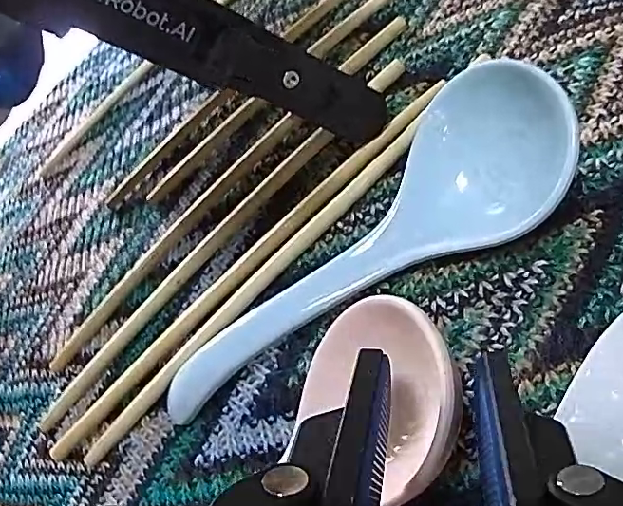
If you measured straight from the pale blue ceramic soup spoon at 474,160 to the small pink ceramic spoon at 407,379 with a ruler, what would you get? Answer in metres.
0.068
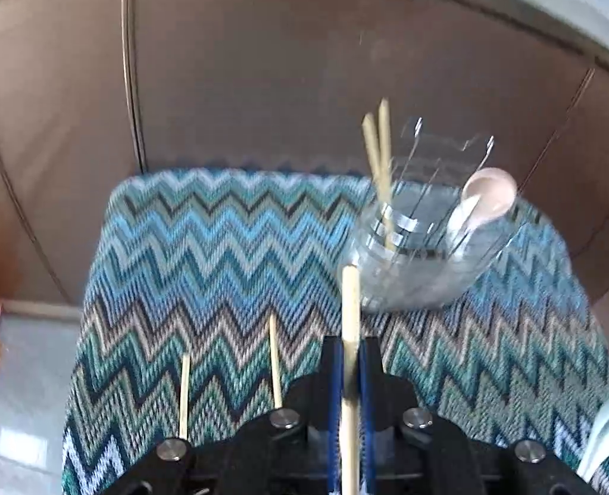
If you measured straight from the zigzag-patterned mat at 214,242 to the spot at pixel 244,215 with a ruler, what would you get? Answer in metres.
0.052
